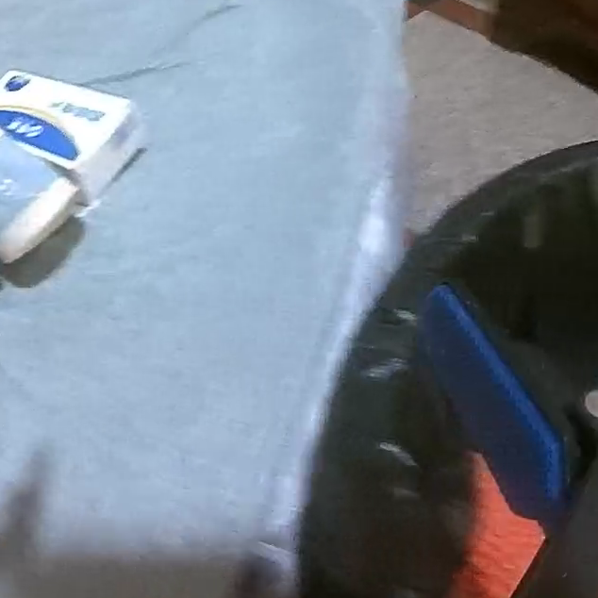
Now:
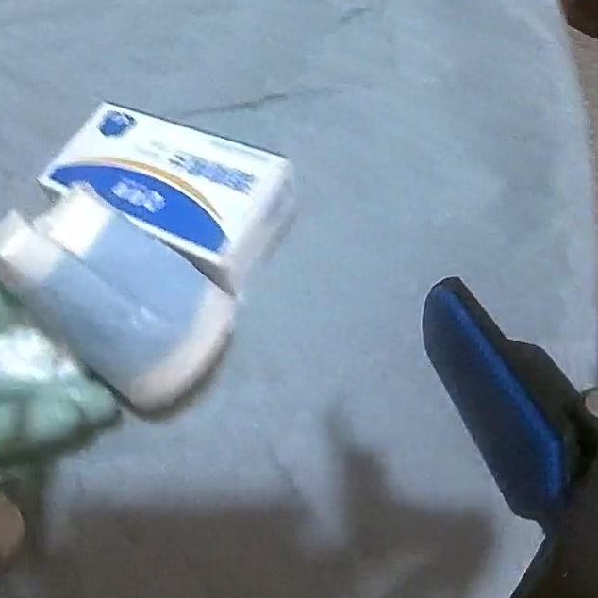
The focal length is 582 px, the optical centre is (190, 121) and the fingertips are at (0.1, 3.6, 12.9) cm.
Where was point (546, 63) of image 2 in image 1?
[369, 41]
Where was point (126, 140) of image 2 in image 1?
[22, 93]
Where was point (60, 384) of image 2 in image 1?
out of view
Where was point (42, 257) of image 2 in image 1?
out of view
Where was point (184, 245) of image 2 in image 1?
[50, 158]
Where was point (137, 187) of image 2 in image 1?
[25, 123]
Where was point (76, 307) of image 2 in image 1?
out of view
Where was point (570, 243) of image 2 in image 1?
[348, 162]
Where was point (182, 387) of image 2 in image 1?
[32, 241]
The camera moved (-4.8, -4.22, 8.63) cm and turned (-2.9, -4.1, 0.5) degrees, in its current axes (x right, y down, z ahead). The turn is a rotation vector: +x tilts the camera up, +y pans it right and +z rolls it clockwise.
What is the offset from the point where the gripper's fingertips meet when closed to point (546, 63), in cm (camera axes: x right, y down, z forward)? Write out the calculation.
Match in image 1: (369, 41)
Lens distortion: too large to triangulate
Depth ~ 27.4 cm
Right of the camera ~ 19.5 cm
Down from the camera ~ -3.2 cm
From the fingertips = (right, down, depth) - fingertips = (19.5, -3.2, 27.4) - (0.1, 3.6, 12.9) = (19.4, -6.8, 14.5) cm
Between the fingers? no
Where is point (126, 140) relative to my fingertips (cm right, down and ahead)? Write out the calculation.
Match in image 1: (22, 93)
Lens distortion: small
Without the rotation = (22, 93) rotated by (2.9, 4.1, -0.5) degrees = (65, 65)
Parallax in y = 65 - 140 = -75 px
Pixels from centre = 65 - 121 = -56 px
Depth = (focal length * move down - pixels from centre * move ahead) / parallax = (582 * (-4.22) - (-56) * 8.63) / (-75) = (-2456.04 - (-483.28)) / (-75) = -1972.76 / (-75) = 26.3 cm
Right of the camera = (x - centre x) * depth / focal length = (126 - 190) * 26.3 / 582 = -2.9 cm
Down from the camera = (y - centre y) * depth / focal length = (140 - 121) * 26.3 / 582 = 0.9 cm
From the fingertips = (right, down, depth) - fingertips = (-2.9, 0.9, 26.3) - (0.1, 3.6, 12.9) = (-3.0, -2.7, 13.4) cm
Between the fingers? no
